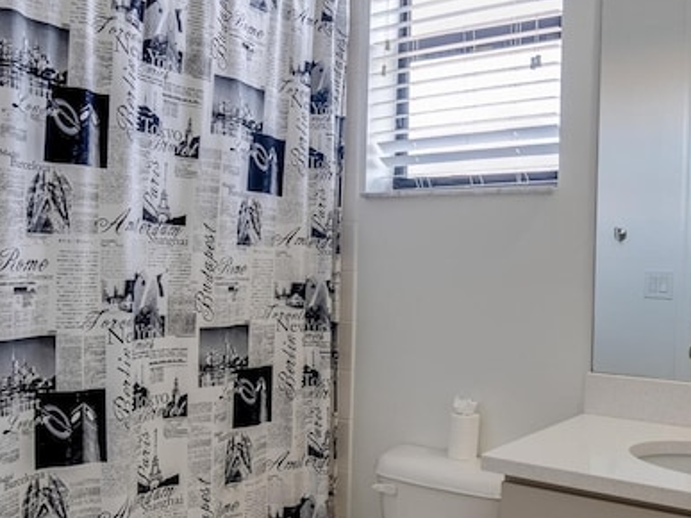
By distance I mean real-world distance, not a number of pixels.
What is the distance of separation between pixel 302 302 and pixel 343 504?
65 cm

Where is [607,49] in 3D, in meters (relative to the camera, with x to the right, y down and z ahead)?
(0.65, -0.52, 1.62)

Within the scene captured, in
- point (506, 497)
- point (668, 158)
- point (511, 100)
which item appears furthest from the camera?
point (511, 100)

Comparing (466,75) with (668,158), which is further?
(466,75)

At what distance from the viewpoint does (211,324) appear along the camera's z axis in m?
1.68

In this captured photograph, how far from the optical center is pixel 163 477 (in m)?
1.58

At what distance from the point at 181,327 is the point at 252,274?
9.9 inches

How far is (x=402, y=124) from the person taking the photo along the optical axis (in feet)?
6.68

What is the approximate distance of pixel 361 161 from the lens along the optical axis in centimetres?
206

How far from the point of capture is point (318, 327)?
1.95m

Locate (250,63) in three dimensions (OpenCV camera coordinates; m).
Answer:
(-0.24, -0.50, 1.76)

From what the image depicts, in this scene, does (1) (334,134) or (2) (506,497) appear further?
(1) (334,134)

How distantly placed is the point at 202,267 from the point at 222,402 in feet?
1.12

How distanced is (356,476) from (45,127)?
50.7 inches

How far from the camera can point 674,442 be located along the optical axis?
4.51ft

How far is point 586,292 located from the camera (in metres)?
1.63

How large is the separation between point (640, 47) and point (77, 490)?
159 centimetres

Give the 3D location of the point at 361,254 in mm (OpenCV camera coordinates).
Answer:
(52, -13, 2041)

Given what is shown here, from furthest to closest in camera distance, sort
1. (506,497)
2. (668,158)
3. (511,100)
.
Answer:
(511,100)
(668,158)
(506,497)

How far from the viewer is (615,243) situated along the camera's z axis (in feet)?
5.23

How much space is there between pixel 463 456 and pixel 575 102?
948 mm

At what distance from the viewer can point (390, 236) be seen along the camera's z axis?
1.98 metres

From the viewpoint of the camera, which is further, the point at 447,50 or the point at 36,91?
the point at 447,50
